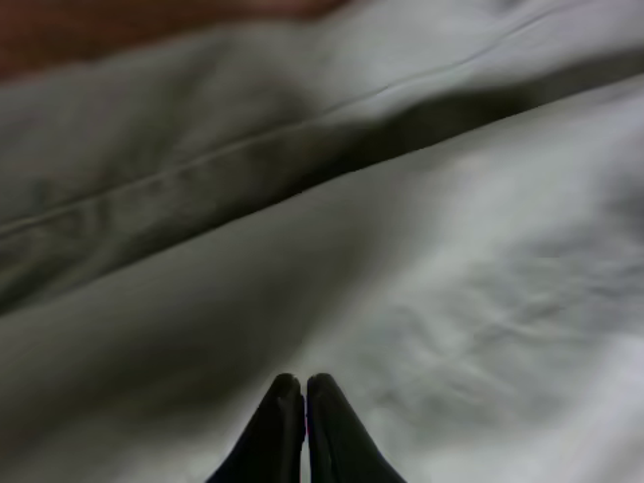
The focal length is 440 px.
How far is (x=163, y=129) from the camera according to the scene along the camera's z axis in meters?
0.118

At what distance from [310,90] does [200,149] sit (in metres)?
0.039

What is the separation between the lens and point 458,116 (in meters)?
0.159

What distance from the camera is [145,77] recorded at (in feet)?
0.377

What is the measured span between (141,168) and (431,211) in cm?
9.4

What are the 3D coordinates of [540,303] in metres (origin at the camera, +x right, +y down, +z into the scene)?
(0.083, 0.024, 0.170)

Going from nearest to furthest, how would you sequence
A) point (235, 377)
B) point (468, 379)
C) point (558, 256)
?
point (235, 377), point (468, 379), point (558, 256)

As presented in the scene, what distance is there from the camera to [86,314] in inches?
4.39

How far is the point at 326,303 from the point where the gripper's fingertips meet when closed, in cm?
4.5

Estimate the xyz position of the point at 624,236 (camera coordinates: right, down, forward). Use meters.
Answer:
(0.129, -0.002, 0.189)

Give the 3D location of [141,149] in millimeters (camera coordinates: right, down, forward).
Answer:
(-49, -25, 115)

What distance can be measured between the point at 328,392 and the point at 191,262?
60 millimetres

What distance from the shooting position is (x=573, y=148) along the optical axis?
0.178 metres

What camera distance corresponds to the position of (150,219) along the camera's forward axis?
0.387ft

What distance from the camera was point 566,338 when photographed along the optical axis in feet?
0.571

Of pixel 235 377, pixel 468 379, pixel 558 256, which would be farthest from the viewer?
pixel 558 256

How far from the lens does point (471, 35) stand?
0.513 ft

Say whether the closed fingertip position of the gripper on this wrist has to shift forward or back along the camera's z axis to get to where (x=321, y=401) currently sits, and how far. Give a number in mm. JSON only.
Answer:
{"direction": "back", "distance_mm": 18}

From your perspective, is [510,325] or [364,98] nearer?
[364,98]

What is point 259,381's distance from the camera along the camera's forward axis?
0.422ft

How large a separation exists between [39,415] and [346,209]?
0.102 meters

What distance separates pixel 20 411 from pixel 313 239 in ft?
0.295

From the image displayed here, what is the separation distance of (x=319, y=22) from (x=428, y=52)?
0.041m

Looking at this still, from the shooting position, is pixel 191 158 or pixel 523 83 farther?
pixel 523 83

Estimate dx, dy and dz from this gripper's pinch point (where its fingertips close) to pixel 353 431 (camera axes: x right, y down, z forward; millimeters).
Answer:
(10, -5, -28)

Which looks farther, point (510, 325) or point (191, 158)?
point (510, 325)

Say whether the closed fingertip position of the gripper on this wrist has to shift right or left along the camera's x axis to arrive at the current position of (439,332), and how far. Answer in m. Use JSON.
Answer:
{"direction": "right", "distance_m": 0.045}
